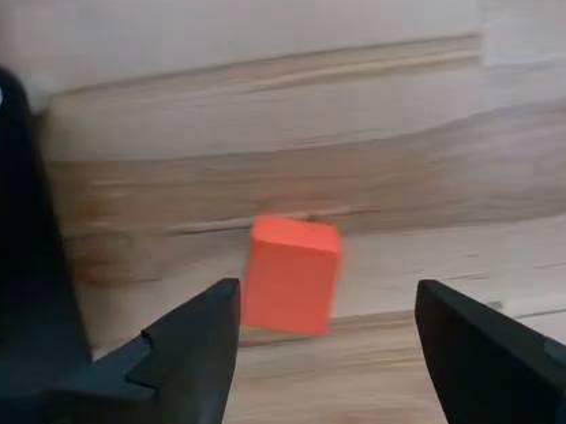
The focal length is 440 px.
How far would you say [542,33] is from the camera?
0.150m

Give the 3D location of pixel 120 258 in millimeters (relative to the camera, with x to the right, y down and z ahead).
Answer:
(-64, 18, 176)

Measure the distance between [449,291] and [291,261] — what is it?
0.054 metres

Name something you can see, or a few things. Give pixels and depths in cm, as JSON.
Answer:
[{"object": "small orange-coral block", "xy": [292, 274], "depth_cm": 14.0}]

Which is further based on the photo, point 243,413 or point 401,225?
point 243,413

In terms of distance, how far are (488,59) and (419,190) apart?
0.051 metres

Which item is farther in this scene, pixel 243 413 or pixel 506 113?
pixel 243 413

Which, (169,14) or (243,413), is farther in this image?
(243,413)

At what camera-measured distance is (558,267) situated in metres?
0.169

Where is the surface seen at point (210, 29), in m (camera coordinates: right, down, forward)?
(-0.025, -0.063, 0.155)

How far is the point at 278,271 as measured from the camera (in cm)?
14.0

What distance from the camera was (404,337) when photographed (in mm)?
179

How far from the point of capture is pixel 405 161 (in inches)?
6.38

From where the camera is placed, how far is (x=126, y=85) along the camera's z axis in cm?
16.0

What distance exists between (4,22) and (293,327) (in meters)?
0.145

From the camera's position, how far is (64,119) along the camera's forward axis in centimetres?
16.4

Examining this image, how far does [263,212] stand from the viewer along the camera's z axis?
169 mm

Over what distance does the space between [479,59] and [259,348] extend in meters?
0.138
